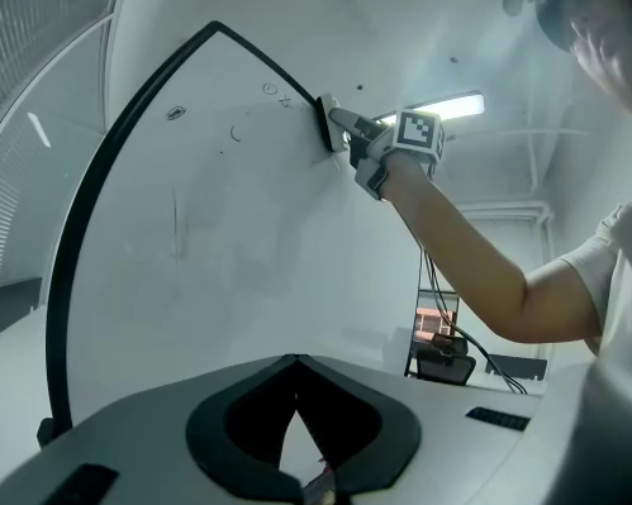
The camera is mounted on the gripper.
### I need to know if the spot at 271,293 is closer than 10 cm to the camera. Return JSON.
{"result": false}

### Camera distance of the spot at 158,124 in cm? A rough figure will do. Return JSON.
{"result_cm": 14}

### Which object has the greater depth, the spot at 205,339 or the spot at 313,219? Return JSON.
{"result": "spot at 313,219"}

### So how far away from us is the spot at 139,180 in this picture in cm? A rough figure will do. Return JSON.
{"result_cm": 13}

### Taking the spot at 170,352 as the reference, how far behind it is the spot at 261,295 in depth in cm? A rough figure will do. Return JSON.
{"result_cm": 9}

